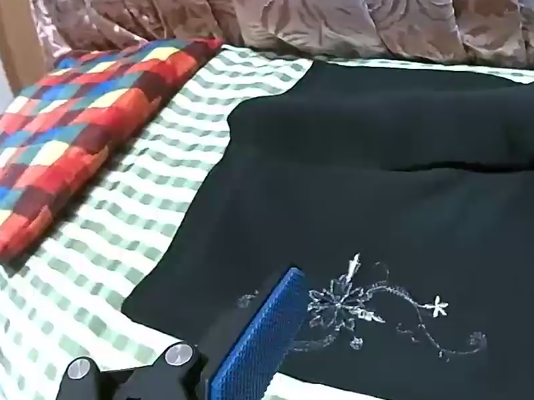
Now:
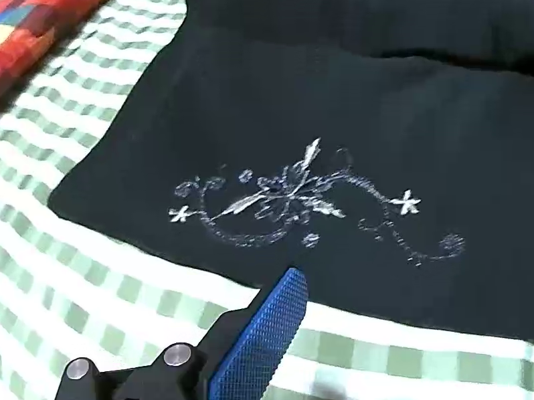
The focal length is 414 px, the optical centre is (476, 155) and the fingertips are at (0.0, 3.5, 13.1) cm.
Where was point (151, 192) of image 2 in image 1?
[214, 302]
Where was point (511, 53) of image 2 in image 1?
[525, 155]
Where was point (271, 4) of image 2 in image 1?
[302, 127]
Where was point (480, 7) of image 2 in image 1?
[493, 114]
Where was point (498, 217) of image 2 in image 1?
[517, 312]
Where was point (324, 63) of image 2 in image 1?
[356, 180]
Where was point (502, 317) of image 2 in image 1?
out of view
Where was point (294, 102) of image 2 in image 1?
[333, 217]
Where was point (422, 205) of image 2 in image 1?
[450, 307]
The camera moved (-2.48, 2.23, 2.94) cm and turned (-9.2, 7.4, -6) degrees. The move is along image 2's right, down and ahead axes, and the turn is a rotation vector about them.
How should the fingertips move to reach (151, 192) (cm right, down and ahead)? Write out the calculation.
Same point in image 1: (214, 302)
Lens distortion: too large to triangulate
Depth by eye ≈ 17.7 cm
Right of the camera ≈ -18.0 cm
Down from the camera ≈ 2.1 cm
From the fingertips = (right, down, depth) - fingertips = (-18.0, 2.1, 17.7) - (0.0, 3.5, 13.1) = (-18.0, -1.4, 4.6) cm
Between the fingers? no
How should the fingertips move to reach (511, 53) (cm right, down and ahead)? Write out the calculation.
Same point in image 1: (525, 155)
Lens distortion: small
With the camera's turn undone = (525, 155) rotated by (9.2, -7.4, 6) degrees = (475, 91)
Disparity in y = 91 - 53 = 38 px
Pixels from centre = 91 - 155 = -64 px
Depth = (focal length × move down - pixels from centre × move ahead) / disparity = (414 × 2.23 - (-64) × 2.94) / 38 = (923.22 - (-188.16)) / 38 = 1111.38 / 38 = 29.2 cm
Right of the camera ≈ 2.6 cm
Down from the camera ≈ -7.3 cm
From the fingertips = (right, down, depth) - fingertips = (2.6, -7.3, 29.2) - (0.0, 3.5, 13.1) = (2.6, -10.8, 16.1) cm
Between the fingers? no
